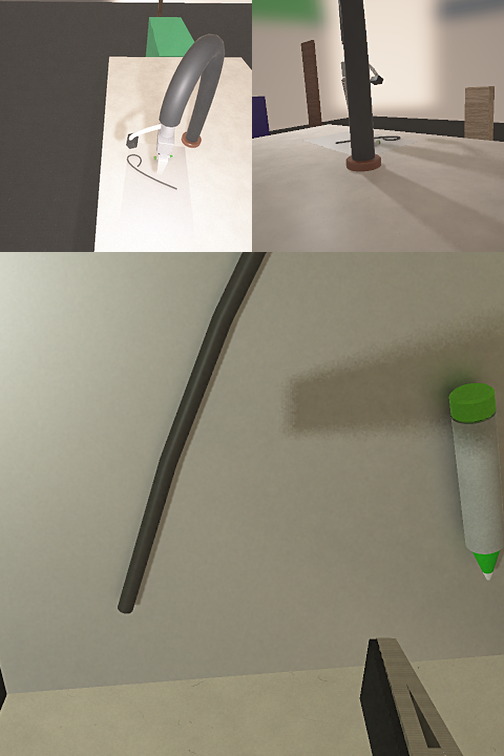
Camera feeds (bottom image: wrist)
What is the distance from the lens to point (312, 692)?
313mm

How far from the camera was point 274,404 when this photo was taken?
0.756ft

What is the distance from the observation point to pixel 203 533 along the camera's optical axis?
0.257 metres

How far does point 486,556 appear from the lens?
260 mm

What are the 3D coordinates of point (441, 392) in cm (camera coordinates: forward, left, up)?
(23.5, -7.0, 4.1)

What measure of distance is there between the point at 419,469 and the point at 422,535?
0.032 metres

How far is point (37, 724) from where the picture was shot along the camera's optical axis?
307 millimetres

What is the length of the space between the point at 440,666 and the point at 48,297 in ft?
0.796

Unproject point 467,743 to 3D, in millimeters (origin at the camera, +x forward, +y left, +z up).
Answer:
(346, -117, -130)

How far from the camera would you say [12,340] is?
208 mm

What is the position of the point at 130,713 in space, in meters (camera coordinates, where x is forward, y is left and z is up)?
(0.309, 0.060, -0.104)

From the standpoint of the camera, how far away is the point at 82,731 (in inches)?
12.30

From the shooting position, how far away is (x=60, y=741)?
0.315 m

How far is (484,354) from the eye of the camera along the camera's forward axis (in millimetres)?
229
